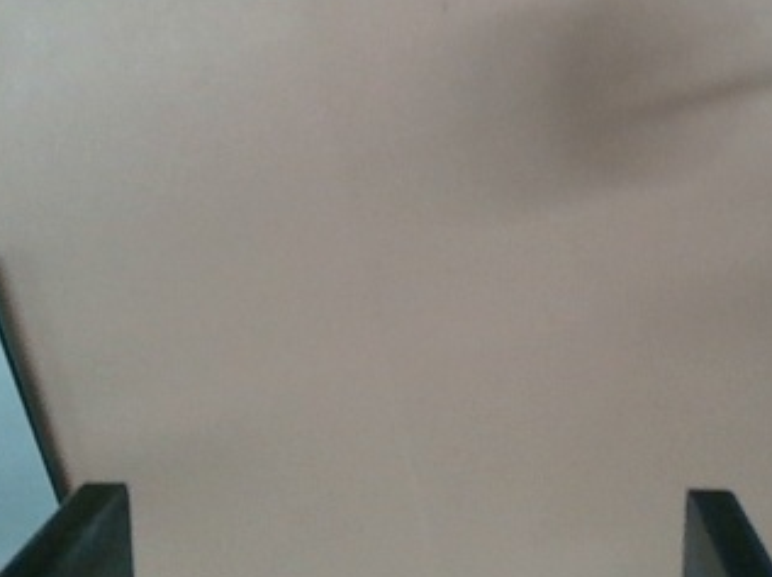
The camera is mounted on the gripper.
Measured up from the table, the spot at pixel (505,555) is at 0.0 cm.
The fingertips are 44.2 cm off the table.
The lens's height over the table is 59.6 cm.
